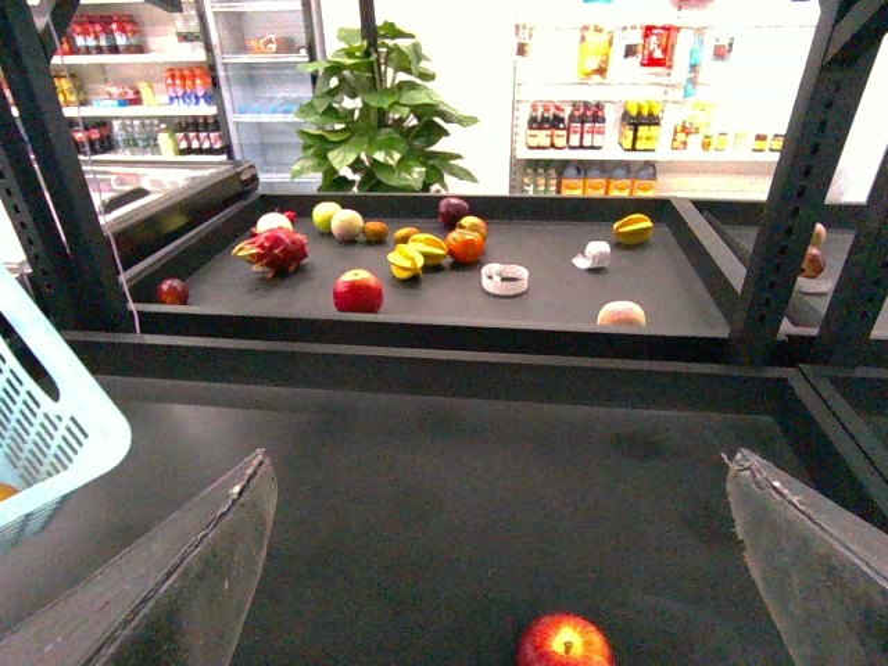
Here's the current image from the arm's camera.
how much distance between gripper fingers and the apple at pixel (565, 643)
(Unit: m) Digits only.

0.406

